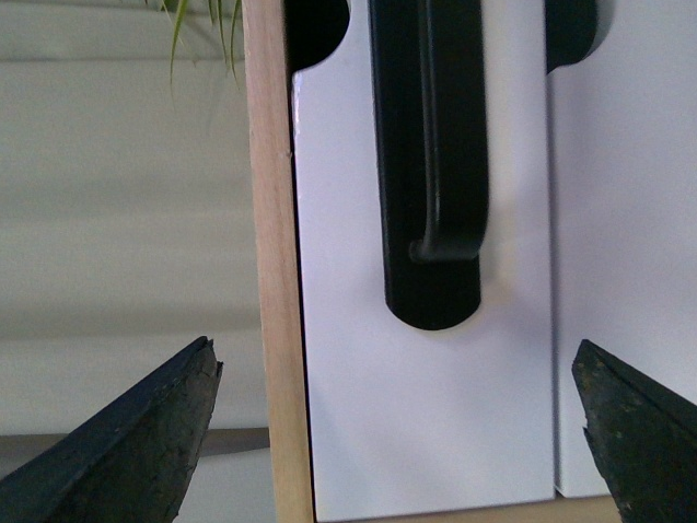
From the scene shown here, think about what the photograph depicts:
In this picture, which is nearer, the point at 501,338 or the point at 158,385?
the point at 158,385

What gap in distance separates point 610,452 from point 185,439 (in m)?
0.085

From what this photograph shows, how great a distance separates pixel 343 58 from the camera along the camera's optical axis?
0.414 ft

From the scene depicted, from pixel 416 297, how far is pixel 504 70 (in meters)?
0.073

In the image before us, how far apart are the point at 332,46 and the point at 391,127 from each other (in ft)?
0.108

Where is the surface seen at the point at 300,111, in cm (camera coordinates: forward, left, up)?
(12.7, 1.4, 4.3)

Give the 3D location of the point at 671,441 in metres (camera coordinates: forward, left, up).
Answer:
(0.072, -0.054, -0.030)

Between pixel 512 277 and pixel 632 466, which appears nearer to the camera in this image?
pixel 632 466

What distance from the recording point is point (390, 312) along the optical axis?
132mm

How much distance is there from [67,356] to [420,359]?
1.228 feet

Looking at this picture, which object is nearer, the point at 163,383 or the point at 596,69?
the point at 163,383

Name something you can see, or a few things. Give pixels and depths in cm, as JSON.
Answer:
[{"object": "drawer", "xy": [426, 415], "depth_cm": 13.5}]

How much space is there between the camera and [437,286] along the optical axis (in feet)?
0.418

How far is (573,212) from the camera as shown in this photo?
0.137m

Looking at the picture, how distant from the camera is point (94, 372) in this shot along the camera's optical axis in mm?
385

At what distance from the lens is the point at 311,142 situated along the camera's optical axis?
12.8 cm

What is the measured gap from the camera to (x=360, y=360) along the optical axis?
0.434ft

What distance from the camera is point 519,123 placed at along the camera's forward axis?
0.437ft
